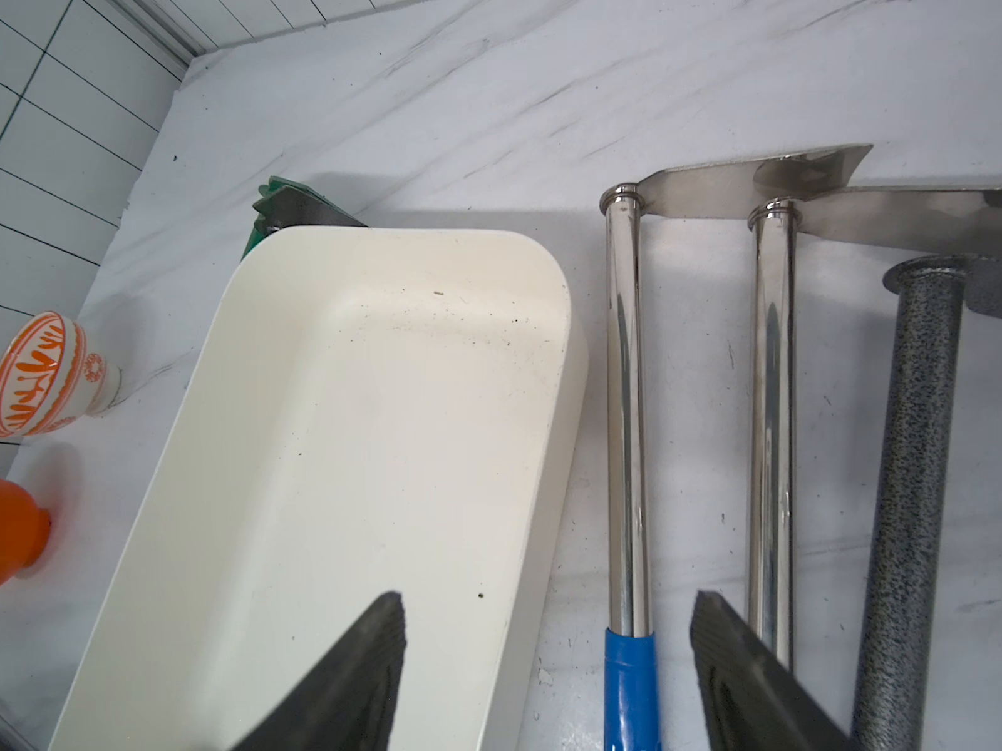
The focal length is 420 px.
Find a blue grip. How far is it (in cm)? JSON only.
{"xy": [631, 666], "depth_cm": 20.4}
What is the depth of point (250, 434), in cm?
31.2
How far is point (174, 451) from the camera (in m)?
0.272
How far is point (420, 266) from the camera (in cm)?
28.8
